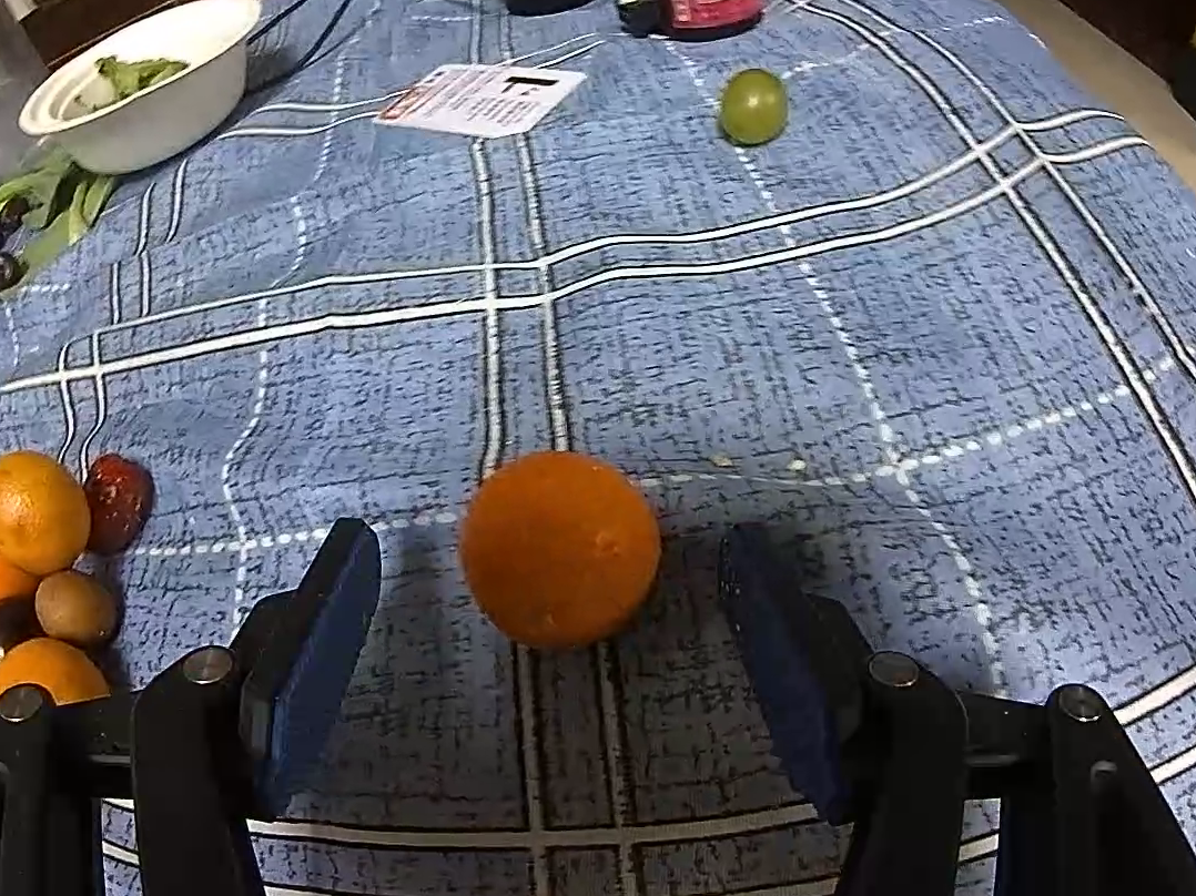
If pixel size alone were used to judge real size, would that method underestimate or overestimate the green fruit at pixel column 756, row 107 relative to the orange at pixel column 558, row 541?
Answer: Underestimate
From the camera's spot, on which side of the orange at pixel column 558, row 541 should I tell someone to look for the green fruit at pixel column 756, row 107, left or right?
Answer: Right
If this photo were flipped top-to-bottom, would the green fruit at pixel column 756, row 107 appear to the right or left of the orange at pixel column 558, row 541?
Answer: Right
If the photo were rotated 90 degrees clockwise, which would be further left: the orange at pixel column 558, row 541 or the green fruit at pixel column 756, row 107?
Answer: The orange
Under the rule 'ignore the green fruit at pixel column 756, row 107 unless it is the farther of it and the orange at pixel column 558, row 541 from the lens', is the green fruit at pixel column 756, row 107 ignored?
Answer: No
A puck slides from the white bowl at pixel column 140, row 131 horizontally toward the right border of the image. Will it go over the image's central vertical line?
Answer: Yes
